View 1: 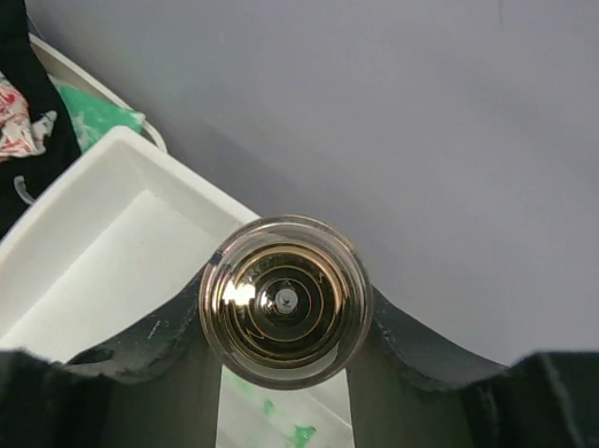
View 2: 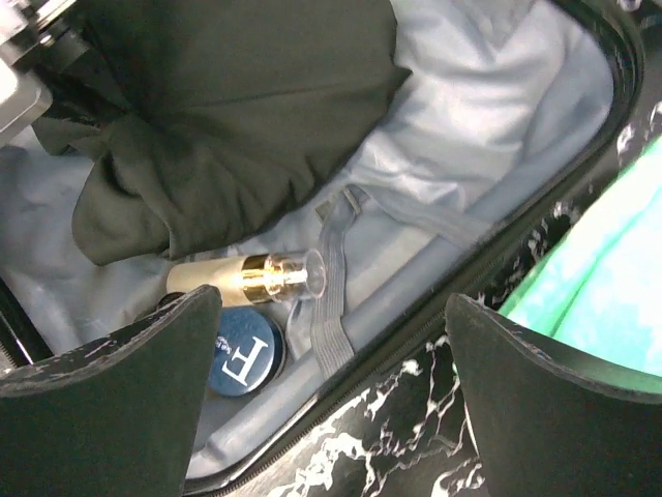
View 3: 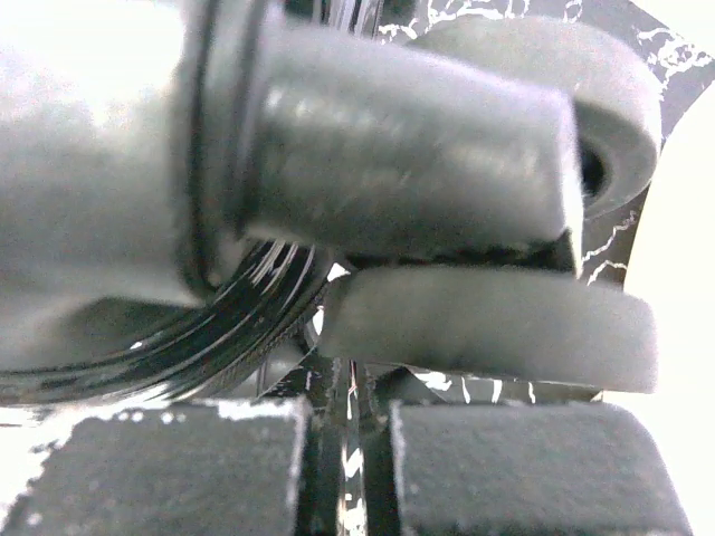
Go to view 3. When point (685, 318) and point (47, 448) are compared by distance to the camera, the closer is point (47, 448).
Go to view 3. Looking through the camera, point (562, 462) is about 1.3 inches away.
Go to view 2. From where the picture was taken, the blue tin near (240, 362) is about 11.4 inches away.
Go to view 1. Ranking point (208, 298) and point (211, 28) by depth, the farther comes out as point (211, 28).
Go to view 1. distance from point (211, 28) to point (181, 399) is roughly 10.3 inches
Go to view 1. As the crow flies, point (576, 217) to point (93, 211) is 10.5 inches.
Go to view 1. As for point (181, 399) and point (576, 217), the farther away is point (576, 217).
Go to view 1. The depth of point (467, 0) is 6.0 inches.
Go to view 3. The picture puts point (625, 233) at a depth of 12.6 inches.
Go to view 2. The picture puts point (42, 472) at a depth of 2.5 inches.
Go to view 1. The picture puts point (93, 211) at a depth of 11.3 inches.
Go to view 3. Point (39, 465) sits 1.3 inches from the camera.
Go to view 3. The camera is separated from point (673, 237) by 12.2 inches.
